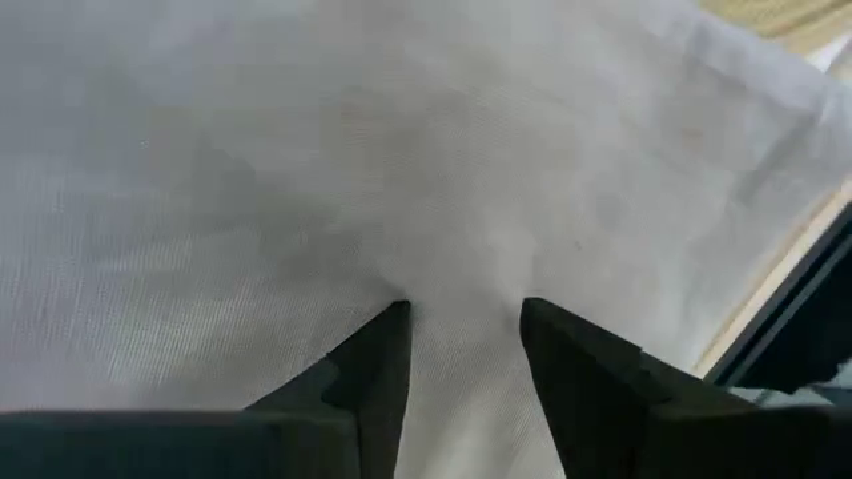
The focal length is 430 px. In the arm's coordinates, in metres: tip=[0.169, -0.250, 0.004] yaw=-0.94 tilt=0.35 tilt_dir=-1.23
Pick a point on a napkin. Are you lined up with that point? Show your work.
Napkin: at (333, 173)
Where the gripper would land: (453, 297)
Gap right in the picture ≈ -0.029 m
Gap up in the picture ≈ 0.038 m
Picture right, in the arm's axes = (cos(yaw), sin(yaw)) = (cos(-0.94), sin(-0.94)) = (0.590, -0.808)
Picture up, in the arm's axes = (-sin(yaw), cos(yaw)) = (0.808, 0.590)
Move = gap right × picture right + gap up × picture up = -0.029 × (0.590, -0.808) + 0.038 × (0.808, 0.590) = (0.014, 0.046) m
New position = tip + move = (0.169, -0.250) + (0.014, 0.046) = (0.183, -0.204) m
Distance to move = √(0.014² + 0.046²) = 0.048 m
Lined up (within 0.02 m)? 0.048 ≥ 0.02, so no
